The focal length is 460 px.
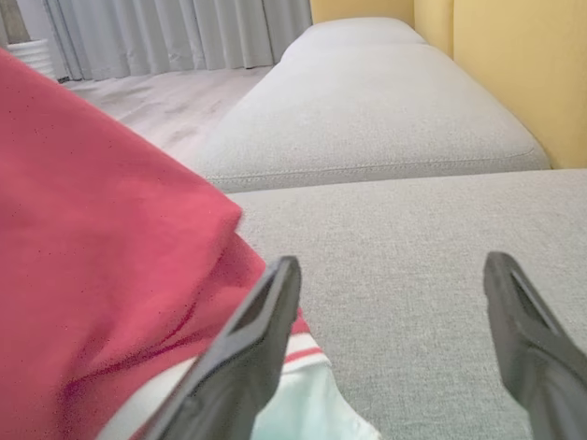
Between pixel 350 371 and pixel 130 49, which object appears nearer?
pixel 350 371

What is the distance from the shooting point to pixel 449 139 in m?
0.641

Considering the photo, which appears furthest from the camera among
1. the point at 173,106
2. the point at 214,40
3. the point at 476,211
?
the point at 214,40

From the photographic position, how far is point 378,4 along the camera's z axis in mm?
2600

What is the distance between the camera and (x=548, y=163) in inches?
24.33

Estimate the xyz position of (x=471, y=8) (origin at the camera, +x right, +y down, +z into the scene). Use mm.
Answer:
(484, -583, 1206)

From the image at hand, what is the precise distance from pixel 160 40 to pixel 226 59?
0.508 m

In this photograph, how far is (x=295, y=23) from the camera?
3.583 m

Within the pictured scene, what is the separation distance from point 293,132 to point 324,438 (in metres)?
0.591

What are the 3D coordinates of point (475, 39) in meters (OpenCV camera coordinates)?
(0.478, -0.482, 1.163)

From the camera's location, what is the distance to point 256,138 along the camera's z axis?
2.389 ft

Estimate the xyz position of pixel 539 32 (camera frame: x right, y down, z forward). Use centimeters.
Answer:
(39.8, -30.9, 69.4)

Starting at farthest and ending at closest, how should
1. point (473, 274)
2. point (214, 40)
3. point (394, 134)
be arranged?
point (214, 40), point (394, 134), point (473, 274)

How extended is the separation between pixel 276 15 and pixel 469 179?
349.3 cm

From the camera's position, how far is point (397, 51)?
1325 mm

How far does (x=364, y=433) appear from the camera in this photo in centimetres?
18.6

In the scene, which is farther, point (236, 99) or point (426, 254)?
point (236, 99)

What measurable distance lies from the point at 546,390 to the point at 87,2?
4.290m

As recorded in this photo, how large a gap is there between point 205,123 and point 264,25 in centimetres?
166.2

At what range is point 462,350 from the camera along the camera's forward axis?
23.3 centimetres

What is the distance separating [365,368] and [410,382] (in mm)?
25

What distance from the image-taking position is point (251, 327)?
90mm

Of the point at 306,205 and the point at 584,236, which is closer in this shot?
the point at 584,236
